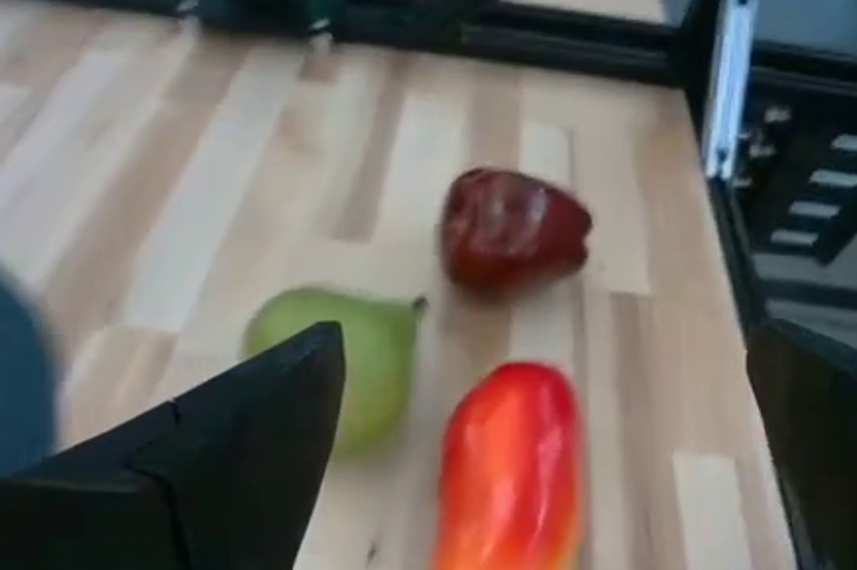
Checking: how far is the pear at (378, 321) from my camera right now? Tell me briefly. -> 29.1 cm.
Hey, is the red fruit at (514, 228) within 60 cm of your fingertips right now? (yes/no) -> yes
Compared with the jaws, is the pear at (378, 321) on the left or the right? Tell me briefly. -> Left!
